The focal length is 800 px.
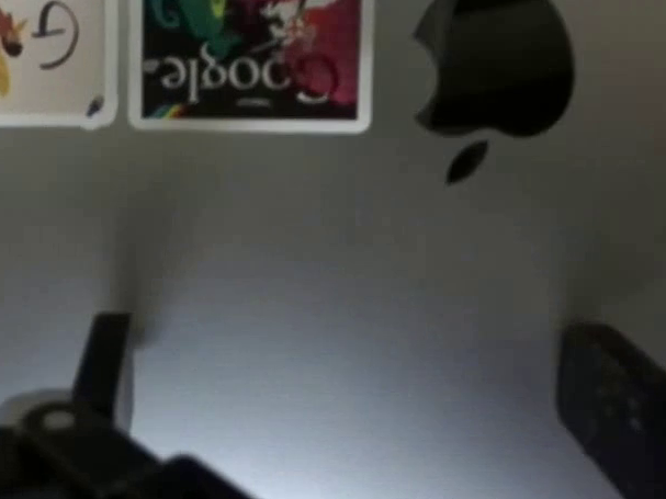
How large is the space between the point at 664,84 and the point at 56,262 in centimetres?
12.4

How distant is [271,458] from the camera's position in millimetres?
170

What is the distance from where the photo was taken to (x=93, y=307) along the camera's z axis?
16.5 cm

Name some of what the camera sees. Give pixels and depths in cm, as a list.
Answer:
- black apple logo [499, 60]: 16.1 cm
- lid [307, 231]: 16.5 cm

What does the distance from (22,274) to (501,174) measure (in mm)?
100

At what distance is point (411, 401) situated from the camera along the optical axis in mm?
170

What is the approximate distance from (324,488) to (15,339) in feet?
0.240

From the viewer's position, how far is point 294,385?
0.169m

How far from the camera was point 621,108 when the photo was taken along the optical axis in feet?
0.535

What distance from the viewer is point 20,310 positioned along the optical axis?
165mm

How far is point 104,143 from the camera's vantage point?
0.161 metres

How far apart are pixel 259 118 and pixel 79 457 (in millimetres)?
83

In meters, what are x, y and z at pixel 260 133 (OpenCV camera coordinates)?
(-0.015, -0.023, 0.162)

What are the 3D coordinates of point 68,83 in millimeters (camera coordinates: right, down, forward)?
(-54, -34, 159)

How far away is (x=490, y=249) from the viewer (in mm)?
166
